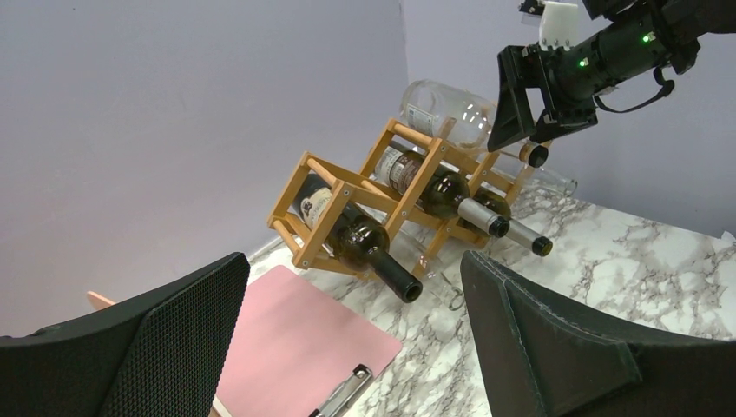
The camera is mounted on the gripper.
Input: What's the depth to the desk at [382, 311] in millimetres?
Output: 589 mm, roughly.
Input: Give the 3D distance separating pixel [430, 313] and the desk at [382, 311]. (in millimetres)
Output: I'd say 76 mm.
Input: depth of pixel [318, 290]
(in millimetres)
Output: It's roughly 650 mm from the lens.
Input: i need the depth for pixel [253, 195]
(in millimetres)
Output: Approximately 736 mm.
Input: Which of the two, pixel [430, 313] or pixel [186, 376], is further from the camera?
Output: Looks like pixel [430, 313].
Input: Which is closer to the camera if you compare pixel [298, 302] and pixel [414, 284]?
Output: It looks like pixel [414, 284] is nearer.
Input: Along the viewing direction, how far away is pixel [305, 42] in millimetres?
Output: 706 mm from the camera.
